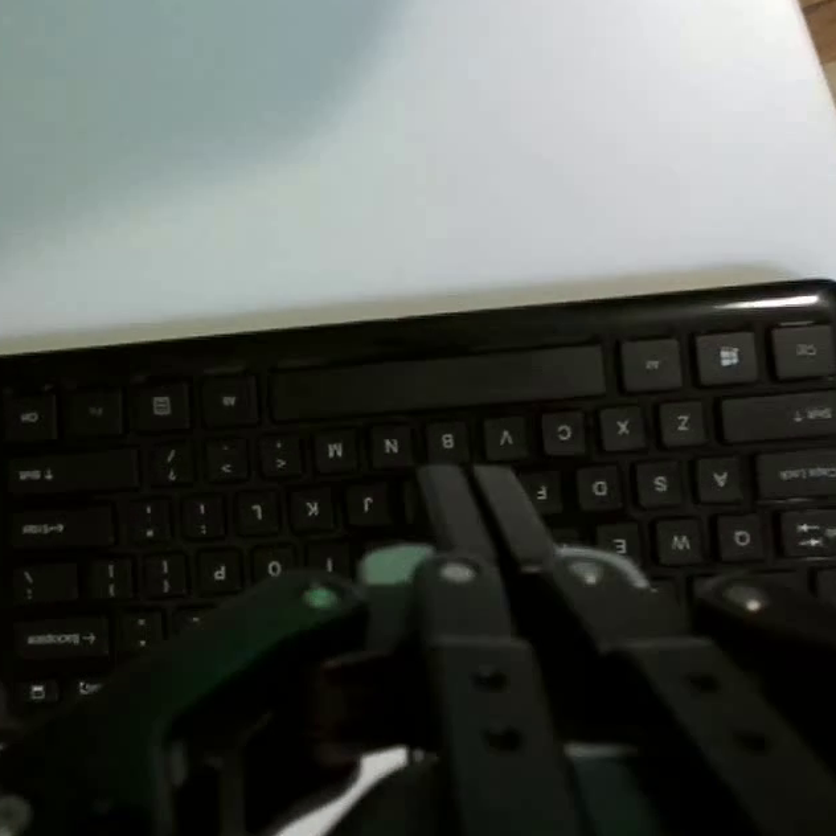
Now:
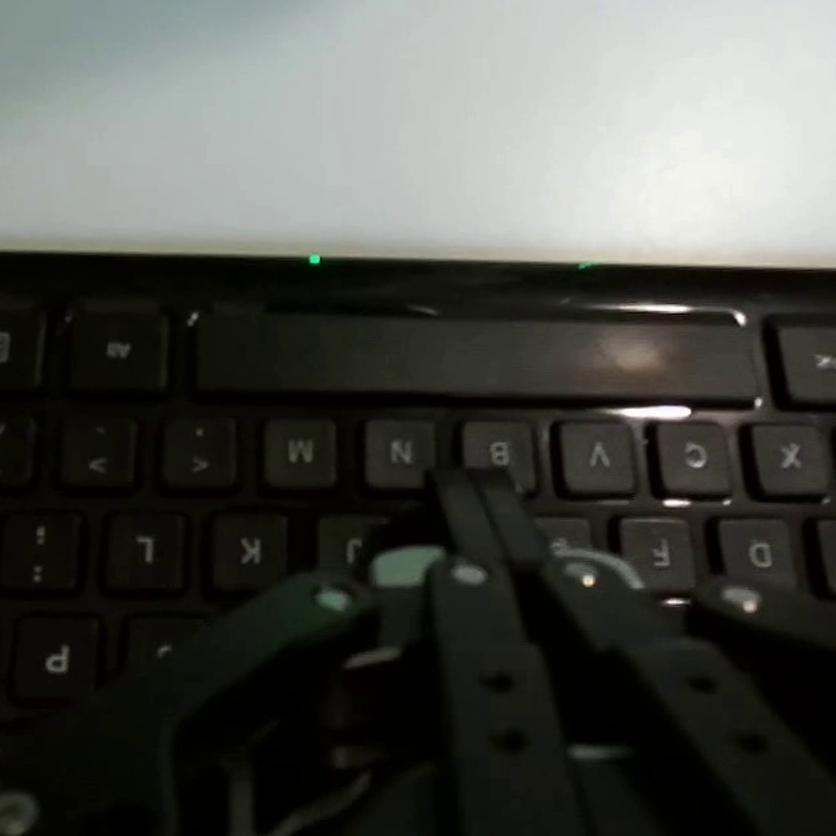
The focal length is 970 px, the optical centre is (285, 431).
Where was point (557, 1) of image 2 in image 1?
[491, 102]
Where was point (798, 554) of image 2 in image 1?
[623, 486]
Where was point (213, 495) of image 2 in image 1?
[290, 478]
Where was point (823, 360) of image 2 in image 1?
[649, 363]
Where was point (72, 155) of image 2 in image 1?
[186, 263]
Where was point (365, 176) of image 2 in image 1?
[367, 254]
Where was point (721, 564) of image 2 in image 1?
[576, 495]
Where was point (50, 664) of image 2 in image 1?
[216, 575]
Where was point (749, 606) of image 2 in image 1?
on the gripper
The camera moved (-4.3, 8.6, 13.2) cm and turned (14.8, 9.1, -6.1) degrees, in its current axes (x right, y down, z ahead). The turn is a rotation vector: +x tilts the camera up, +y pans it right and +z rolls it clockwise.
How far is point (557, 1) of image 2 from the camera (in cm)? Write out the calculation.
Same point in image 1: (491, 102)
Lens distortion: small
Without the rotation = (491, 102) rotated by (-14.8, -9.1, 6.1) degrees = (346, 382)
Shift in y = 382 - 1 = 381 px
Pixels from centre = 382 - 431 = -49 px
Depth = (focal length * move down - pixels from centre * move ahead) / shift = (970 * 8.6 - (-49) * 13.2) / 381 = (8342 - (-646.8)) / 381 = 8988.8 / 381 = 23.6 cm
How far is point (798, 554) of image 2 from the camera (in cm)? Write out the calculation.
Same point in image 1: (623, 486)
Lens distortion: small
Without the rotation = (623, 486) rotated by (-14.8, -9.1, 6.1) degrees = (449, 768)
Shift in x = 449 - 798 = -349 px
Pixels from centre = 449 - 285 = 164 px
Depth = (focal length * move right - pixels from centre * move ahead) / shift = (970 * (-4.3) - 164 * 13.2) / (-349) = (-4171 - 2164.8) / (-349) = -6335.8 / (-349) = 18.2 cm
